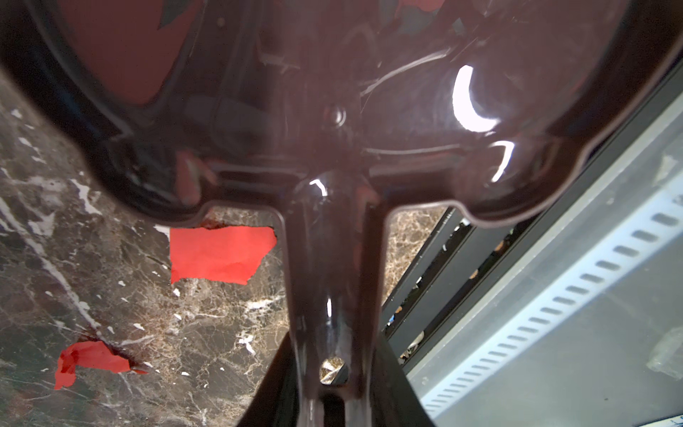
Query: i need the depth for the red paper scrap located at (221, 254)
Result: The red paper scrap located at (221, 254) sits about 5.6 in away.
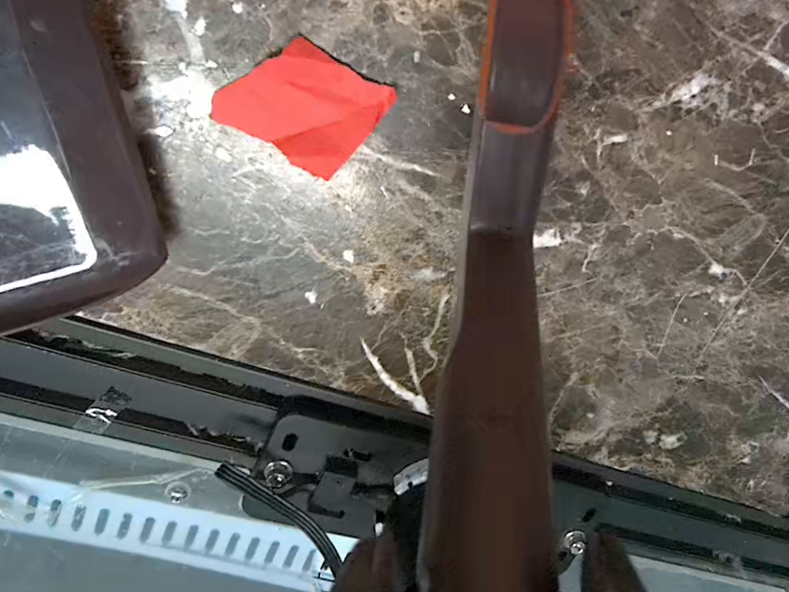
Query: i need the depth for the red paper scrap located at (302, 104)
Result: The red paper scrap located at (302, 104) sits about 10.1 in away.
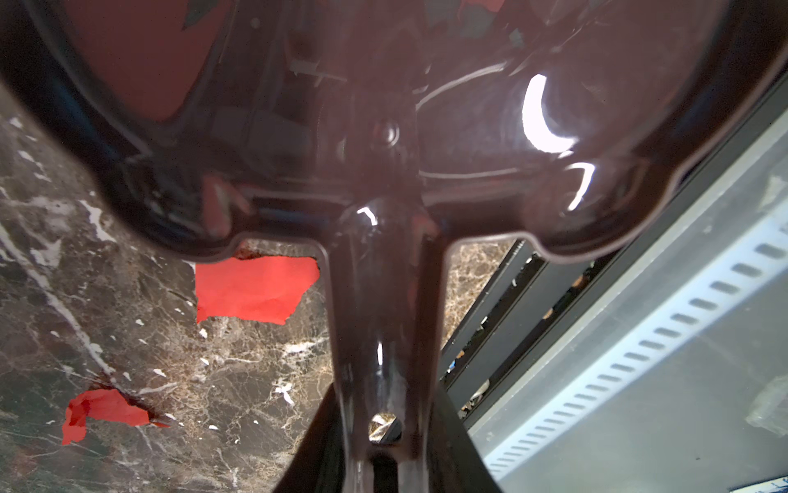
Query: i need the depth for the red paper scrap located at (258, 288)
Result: The red paper scrap located at (258, 288) sits about 5.5 in away.
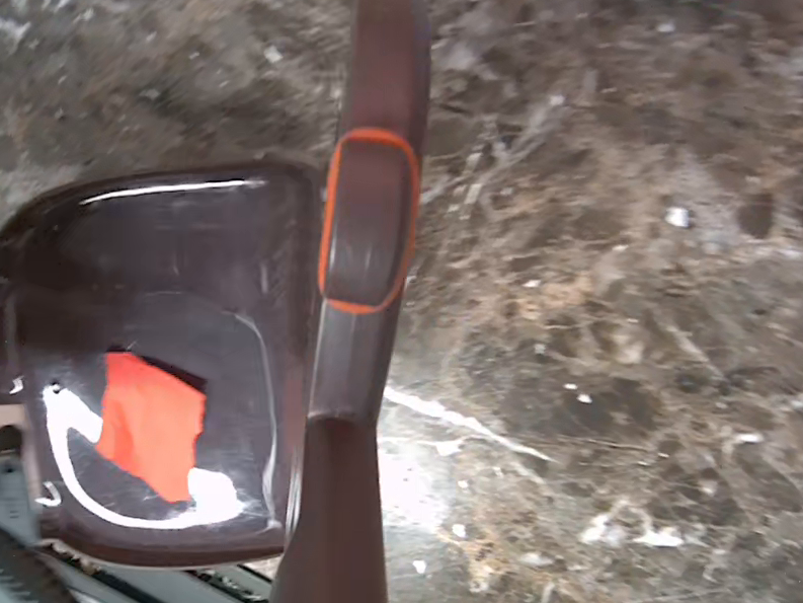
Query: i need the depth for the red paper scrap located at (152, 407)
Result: The red paper scrap located at (152, 407) sits about 11.2 in away.
